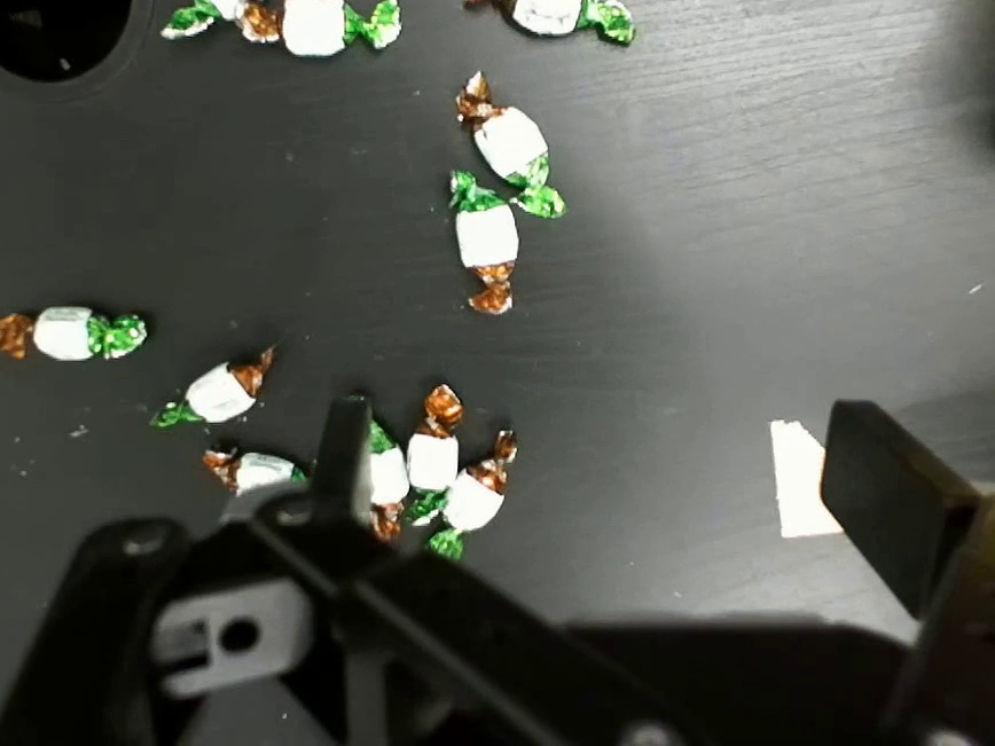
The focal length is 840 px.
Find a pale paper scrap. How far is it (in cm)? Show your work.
Pixel: (800, 484)
Edge pixels: (797, 420), (812, 536)
Size in the image = √((812 - 797)² + (536 - 420)²) = 117 px
Actual size ≈ 4.9 cm
Depth = focal length × actual size / size in the image = 840 × 4.9 / 117 = 35.2 cm
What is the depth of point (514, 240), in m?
0.32
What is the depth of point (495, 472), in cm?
34.2
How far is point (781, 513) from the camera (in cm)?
34.0
